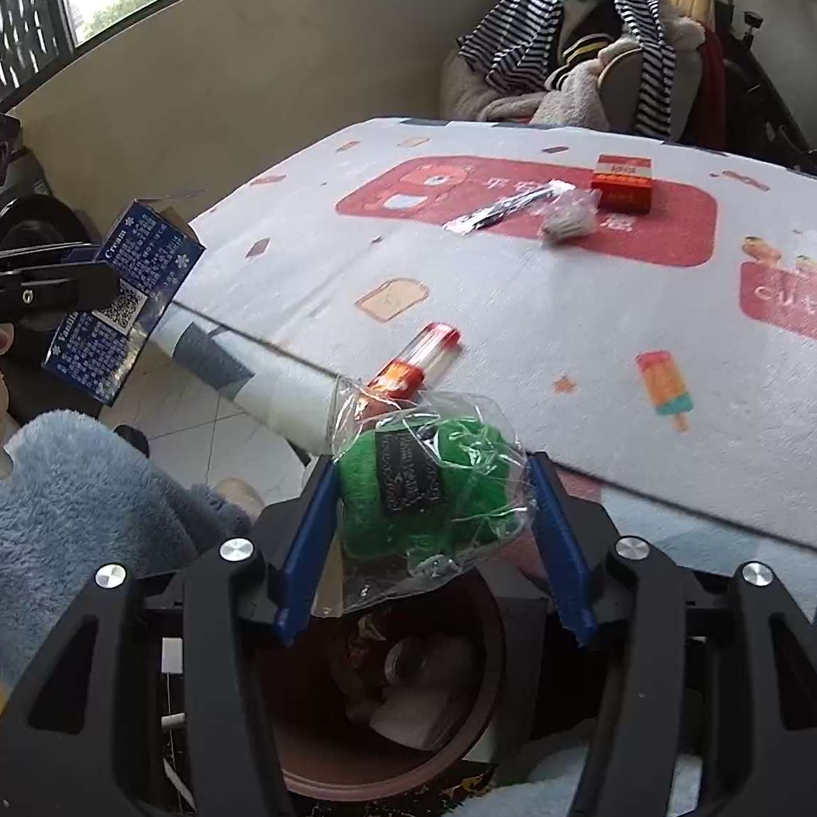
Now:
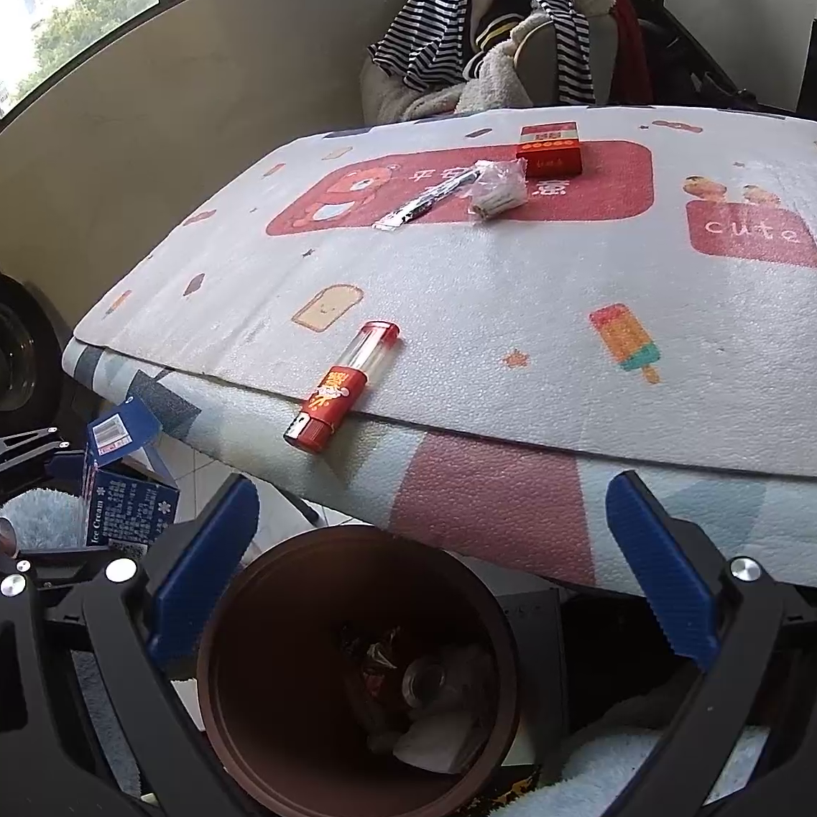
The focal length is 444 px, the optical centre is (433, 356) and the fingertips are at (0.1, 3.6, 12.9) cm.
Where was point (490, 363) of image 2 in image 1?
[539, 384]
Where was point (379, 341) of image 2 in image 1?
[440, 343]
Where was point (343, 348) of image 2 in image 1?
[404, 343]
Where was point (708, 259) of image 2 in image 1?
[752, 323]
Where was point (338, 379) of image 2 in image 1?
[399, 373]
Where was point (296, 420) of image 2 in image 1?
[352, 403]
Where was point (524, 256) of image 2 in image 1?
[585, 286]
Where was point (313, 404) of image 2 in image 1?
[371, 391]
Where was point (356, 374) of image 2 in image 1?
[415, 371]
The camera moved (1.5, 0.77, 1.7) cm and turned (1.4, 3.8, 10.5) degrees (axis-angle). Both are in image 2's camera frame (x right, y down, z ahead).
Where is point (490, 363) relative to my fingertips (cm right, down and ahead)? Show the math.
Match in image 1: (539, 384)
Lens distortion: too large to triangulate
Depth ≈ 20.9 cm
Right of the camera = (x - centre x) × depth / focal length = (490 - 433) × 20.9 / 444 = 2.7 cm
Down from the camera = (y - centre y) × depth / focal length = (363 - 356) × 20.9 / 444 = 0.3 cm
Offset = (right, down, depth) - fingertips = (2.7, 0.3, 20.9) - (0.1, 3.6, 12.9) = (2.6, -3.3, 8.0) cm
Would the fingertips close on that exact spot? no
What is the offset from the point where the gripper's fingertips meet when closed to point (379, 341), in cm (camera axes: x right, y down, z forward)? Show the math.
Match in image 1: (440, 343)
Lens distortion: small
Corrected for the turn = (440, 343) rotated by (-1.4, -3.8, -10.5) degrees = (409, 355)
Parallax in x = 409 - 379 = 30 px
Pixels from centre = 409 - 433 = -24 px
Depth = (focal length × move right - pixels from centre × move ahead) / parallax = (444 × 1.5 - (-24) × 1.7) / 30 = (666 - (-40.8)) / 30 = 706.8 / 30 = 23.6 cm
Right of the camera = (x - centre x) × depth / focal length = (379 - 433) × 23.6 / 444 = -2.9 cm
Down from the camera = (y - centre y) × depth / focal length = (341 - 356) × 23.6 / 444 = -0.8 cm
Offset = (right, down, depth) - fingertips = (-2.9, -0.8, 23.6) - (0.1, 3.6, 12.9) = (-3.0, -4.4, 10.7) cm
Would the fingertips close on that exact spot? no
